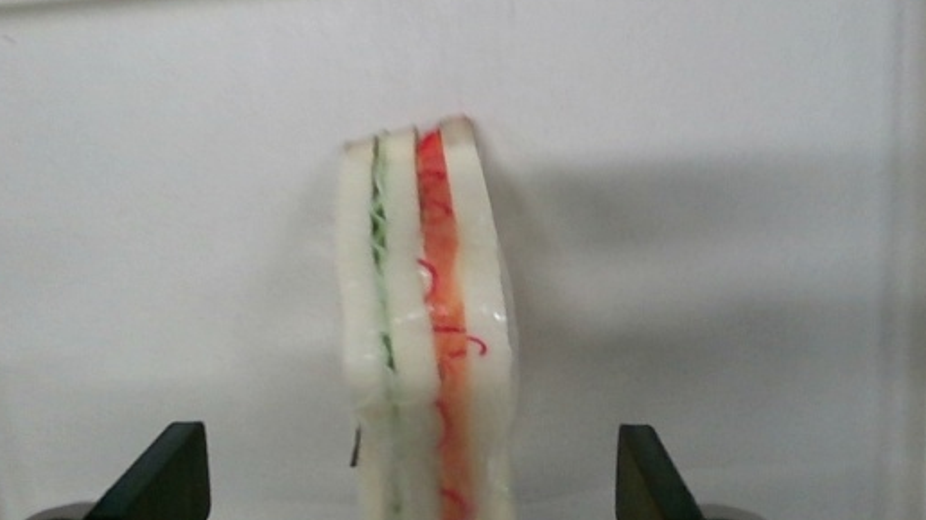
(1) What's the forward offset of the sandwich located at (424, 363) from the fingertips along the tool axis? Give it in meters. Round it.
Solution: 0.03 meters
